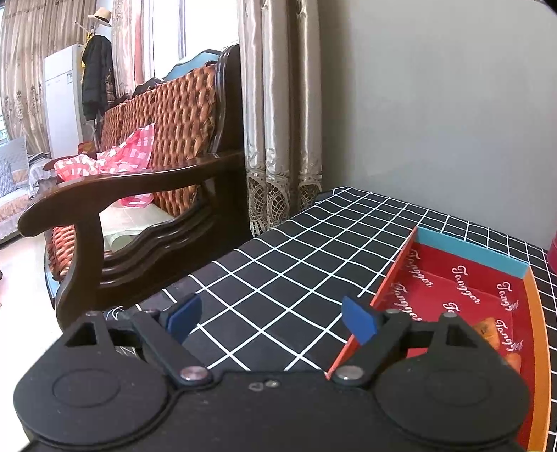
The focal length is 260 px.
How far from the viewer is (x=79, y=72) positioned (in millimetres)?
1569

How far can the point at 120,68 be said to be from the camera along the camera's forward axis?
1292 millimetres

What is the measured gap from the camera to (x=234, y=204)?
0.70m

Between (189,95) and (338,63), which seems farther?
(189,95)

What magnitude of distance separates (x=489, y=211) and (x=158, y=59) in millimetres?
1629

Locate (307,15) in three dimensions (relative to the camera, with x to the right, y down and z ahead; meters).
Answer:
(0.064, -0.451, 0.429)

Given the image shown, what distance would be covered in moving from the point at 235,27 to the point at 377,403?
1.09 meters

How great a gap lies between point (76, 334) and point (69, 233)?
0.79 meters

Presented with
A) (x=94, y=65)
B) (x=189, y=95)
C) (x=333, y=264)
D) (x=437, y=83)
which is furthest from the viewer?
(x=94, y=65)

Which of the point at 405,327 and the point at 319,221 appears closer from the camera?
the point at 405,327

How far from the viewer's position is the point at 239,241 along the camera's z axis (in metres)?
0.74

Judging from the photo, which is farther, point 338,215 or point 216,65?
point 216,65

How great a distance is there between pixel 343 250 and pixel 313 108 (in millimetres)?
341

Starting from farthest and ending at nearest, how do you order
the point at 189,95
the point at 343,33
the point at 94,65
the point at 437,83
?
the point at 94,65
the point at 189,95
the point at 343,33
the point at 437,83

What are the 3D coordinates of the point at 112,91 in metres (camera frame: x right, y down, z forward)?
(-1.142, -0.951, 1.392)

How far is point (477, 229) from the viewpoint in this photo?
0.39 metres

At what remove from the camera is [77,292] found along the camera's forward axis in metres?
0.43

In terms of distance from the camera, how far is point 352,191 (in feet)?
1.84

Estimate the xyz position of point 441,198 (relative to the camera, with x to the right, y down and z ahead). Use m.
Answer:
(0.339, -0.059, 0.472)

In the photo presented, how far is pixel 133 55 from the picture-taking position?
123.6 cm

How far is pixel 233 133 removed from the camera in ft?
2.15

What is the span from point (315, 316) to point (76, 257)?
1.613 feet

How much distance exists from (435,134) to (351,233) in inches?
11.40
